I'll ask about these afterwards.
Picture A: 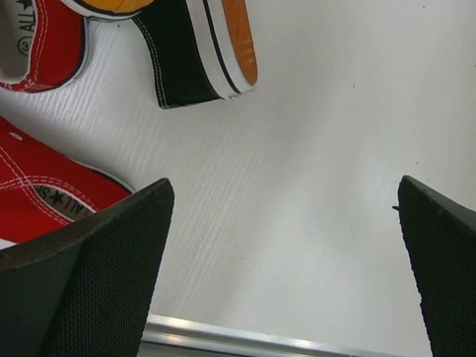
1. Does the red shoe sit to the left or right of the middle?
left
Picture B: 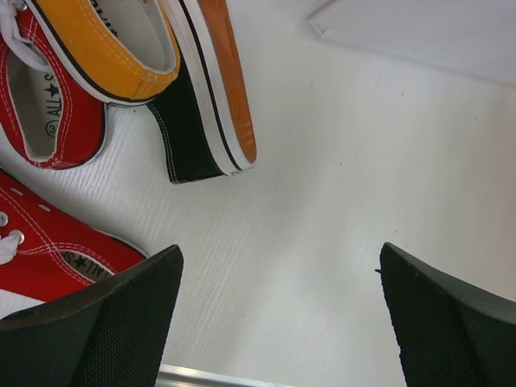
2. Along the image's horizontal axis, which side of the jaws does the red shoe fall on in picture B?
left
